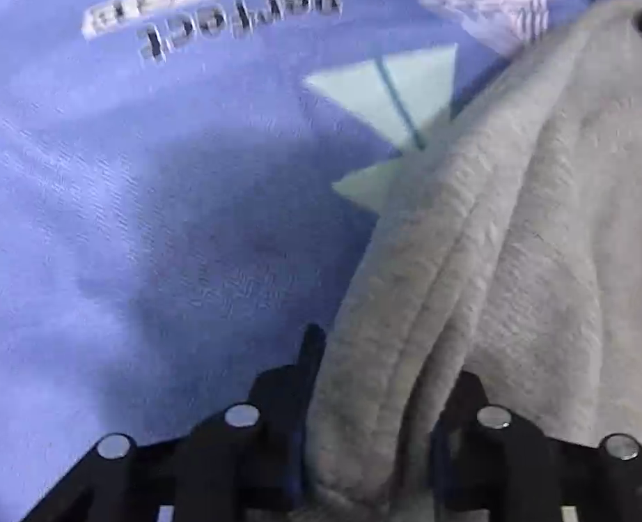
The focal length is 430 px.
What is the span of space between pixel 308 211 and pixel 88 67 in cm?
13.0

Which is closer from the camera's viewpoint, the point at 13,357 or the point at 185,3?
the point at 13,357

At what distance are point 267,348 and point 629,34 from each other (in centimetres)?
27.4

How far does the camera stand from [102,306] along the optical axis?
0.505 ft

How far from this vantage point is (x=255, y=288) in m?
0.16

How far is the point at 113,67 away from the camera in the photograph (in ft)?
0.56

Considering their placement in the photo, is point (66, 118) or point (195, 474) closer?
point (195, 474)

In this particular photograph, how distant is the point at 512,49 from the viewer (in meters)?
0.21

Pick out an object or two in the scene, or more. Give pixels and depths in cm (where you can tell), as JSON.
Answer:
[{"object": "blue patterned bedsheet", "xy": [53, 203], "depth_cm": 16.0}, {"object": "soft grey fleece pants", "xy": [589, 231]}]

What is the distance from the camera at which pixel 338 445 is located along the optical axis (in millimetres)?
89

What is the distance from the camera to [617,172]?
174 mm

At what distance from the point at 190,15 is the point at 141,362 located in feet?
0.52

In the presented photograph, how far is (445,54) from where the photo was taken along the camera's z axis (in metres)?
0.20

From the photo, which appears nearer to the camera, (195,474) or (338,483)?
(195,474)

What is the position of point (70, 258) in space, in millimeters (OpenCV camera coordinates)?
(-104, 1, 156)

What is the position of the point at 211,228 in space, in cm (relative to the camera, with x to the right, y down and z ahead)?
(-4.3, -1.2, 16.5)

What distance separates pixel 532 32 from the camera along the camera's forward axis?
21.3cm

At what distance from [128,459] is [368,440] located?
51mm
